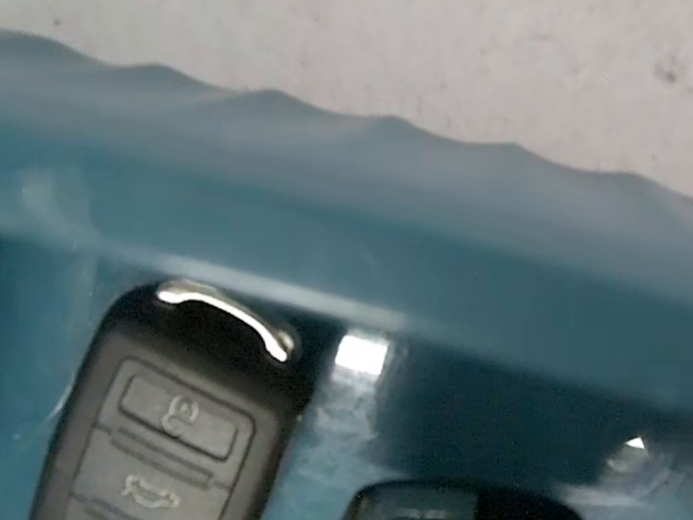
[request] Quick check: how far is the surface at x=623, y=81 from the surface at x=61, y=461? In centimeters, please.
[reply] 9.2 centimeters
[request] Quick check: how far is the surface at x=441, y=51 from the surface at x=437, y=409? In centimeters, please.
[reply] 5.1 centimeters
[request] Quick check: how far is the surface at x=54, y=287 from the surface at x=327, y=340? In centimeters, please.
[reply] 4.4 centimeters
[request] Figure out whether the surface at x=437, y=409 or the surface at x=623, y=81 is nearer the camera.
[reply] The surface at x=623, y=81 sits closer.
